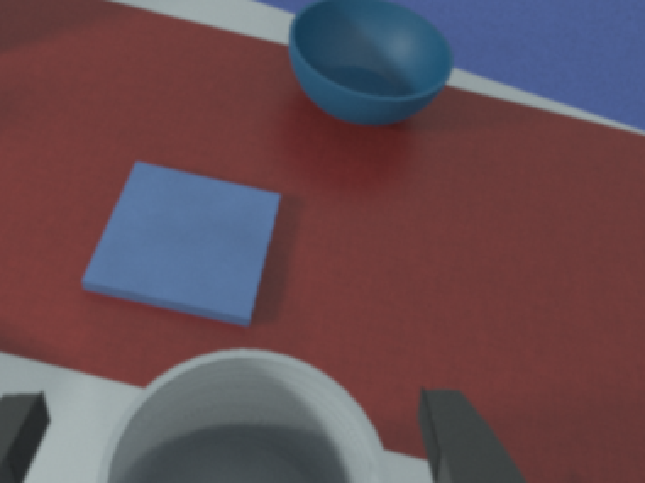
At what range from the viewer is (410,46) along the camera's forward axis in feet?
1.478

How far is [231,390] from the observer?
0.779ft

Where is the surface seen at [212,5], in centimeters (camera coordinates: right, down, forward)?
(-8.4, -17.9, 48.3)

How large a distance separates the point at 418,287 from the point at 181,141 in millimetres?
169

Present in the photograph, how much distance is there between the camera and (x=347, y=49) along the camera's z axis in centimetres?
45.8

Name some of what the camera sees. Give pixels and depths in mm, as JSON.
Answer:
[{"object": "tile", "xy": [185, 244], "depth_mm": 336}, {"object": "bowl", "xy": [368, 58], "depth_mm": 460}]

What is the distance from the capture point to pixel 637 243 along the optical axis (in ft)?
1.345

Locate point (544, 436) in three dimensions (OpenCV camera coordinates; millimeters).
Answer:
(108, 95, 317)

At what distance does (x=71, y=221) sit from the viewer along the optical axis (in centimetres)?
34.1

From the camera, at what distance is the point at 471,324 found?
34.9cm

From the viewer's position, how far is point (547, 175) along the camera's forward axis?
43.3 cm

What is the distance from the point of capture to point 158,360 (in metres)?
0.302
